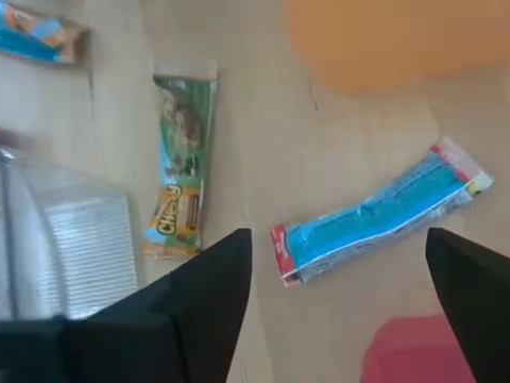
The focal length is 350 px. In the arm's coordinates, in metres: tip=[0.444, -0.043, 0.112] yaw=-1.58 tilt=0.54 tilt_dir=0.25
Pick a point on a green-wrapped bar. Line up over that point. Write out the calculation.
Green-wrapped bar: pixel (182, 163)
Going straight down, the gripper lands at: (349, 249)
Offset right in the picture: about -0.109 m
Offset up in the picture: about 0.056 m
Picture right, in the arm's axes = (cos(yaw), sin(yaw)) = (cos(-1.58), sin(-1.58)) = (-0.009, -1.000)
Picture up, in the arm's axes = (-sin(yaw), cos(yaw)) = (1.000, -0.009)
Move = offset right * picture right + offset up * picture up = -0.109 * (-0.009, -1.000) + 0.056 * (1.000, -0.009) = (0.057, 0.108) m
Goal = tip + move = (0.444, -0.043) + (0.057, 0.108) = (0.501, 0.065) m
Distance to move = sqrt(0.057^2 + 0.108^2) = 0.122 m
Lined up already (within 0.02 m)? 0.122 >= 0.02, so no
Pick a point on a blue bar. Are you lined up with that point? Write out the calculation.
Blue bar: pixel (380, 211)
Going straight down, the gripper lands at: (349, 249)
Offset right in the picture: about 0.019 m
Offset up in the picture: about 0.022 m
Picture right, in the arm's axes = (cos(yaw), sin(yaw)) = (cos(-1.58), sin(-1.58)) = (-0.009, -1.000)
Picture up, in the arm's axes = (-sin(yaw), cos(yaw)) = (1.000, -0.009)
Move = offset right * picture right + offset up * picture up = 0.019 * (-0.009, -1.000) + 0.022 * (1.000, -0.009) = (0.022, -0.019) m
Goal = tip + move = (0.444, -0.043) + (0.022, -0.019) = (0.466, -0.062) m
Distance to move = sqrt(0.022^2 + (-0.019)^2) = 0.029 m
Lined up (within 0.02 m)? 0.029 >= 0.02, so no
